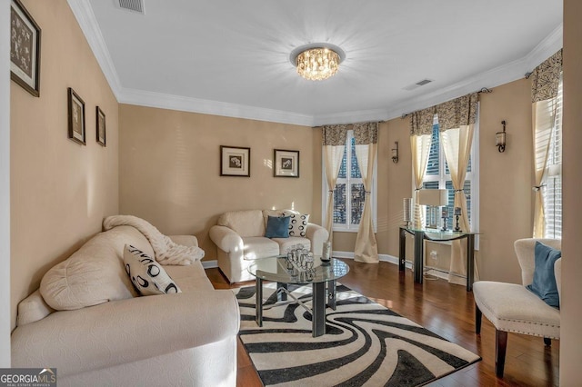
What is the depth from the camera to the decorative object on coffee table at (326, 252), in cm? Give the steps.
Opposite edges: (328, 240), (325, 262)
Real size parallel to the image plane ≈ 22.9 cm
Size in pixels = √((328 - 325)² + (262 - 240)²) = 22 px
Focal length ≈ 270 px
Depth = focal length × real size / size in pixels = 270 × 22.9 / 22 = 281.0 cm
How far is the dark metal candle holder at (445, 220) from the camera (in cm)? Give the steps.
Opposite edges: (444, 206), (444, 230)
Real size parallel to the image plane ≈ 32.7 cm
Size in pixels = 230 - 206 = 24 px
Depth = focal length × real size / size in pixels = 270 × 32.7 / 24 = 367.9 cm
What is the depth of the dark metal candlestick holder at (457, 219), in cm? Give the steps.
Opposite edges: (457, 206), (457, 232)
Real size parallel to the image plane ≈ 32.6 cm
Size in pixels = 232 - 206 = 26 px
Depth = focal length × real size / size in pixels = 270 × 32.6 / 26 = 338.5 cm
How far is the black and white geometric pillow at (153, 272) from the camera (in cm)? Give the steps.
Opposite edges: (126, 244), (165, 294)
Real size parallel to the image plane ≈ 37.1 cm
Size in pixels = √((165 - 126)² + (294 - 244)²) = 63 px
Depth = focal length × real size / size in pixels = 270 × 37.1 / 63 = 159.0 cm
